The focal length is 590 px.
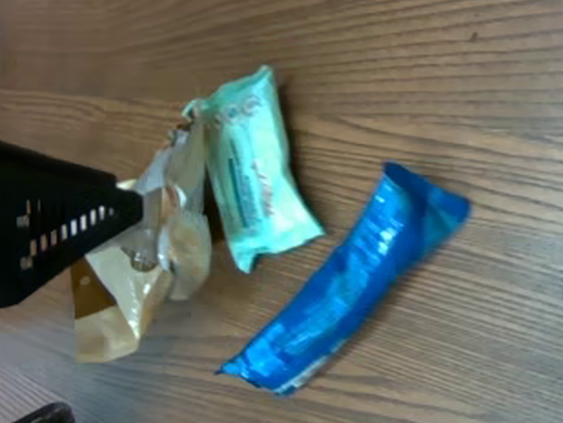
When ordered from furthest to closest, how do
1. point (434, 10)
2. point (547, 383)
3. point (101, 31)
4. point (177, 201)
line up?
point (101, 31)
point (177, 201)
point (434, 10)
point (547, 383)

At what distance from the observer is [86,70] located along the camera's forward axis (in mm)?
577

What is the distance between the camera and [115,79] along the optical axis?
0.55 metres

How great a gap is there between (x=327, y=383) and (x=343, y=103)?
0.19 m

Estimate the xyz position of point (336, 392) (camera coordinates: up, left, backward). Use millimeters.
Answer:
(-124, -38, -399)

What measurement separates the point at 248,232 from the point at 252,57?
135mm

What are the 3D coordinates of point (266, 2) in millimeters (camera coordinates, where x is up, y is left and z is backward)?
(155, 9, -446)

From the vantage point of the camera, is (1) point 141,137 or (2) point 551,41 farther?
(1) point 141,137

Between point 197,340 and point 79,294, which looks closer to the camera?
point 79,294

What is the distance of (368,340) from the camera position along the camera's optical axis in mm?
385

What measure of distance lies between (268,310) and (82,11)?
34.6 centimetres

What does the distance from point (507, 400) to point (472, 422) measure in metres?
0.03

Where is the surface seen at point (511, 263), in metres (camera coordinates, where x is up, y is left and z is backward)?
(-0.030, -0.133, -0.328)

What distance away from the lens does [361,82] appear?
0.39m

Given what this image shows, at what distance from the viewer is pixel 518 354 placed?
0.32 m

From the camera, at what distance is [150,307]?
413 mm

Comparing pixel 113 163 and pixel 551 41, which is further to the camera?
pixel 113 163

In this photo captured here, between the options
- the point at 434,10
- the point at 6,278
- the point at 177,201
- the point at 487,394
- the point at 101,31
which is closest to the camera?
the point at 6,278

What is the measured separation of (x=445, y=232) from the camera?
13.68 inches

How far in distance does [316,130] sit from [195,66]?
0.435ft

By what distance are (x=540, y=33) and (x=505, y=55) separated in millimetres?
22

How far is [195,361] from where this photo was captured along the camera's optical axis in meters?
0.48

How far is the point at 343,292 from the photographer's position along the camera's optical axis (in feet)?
1.18
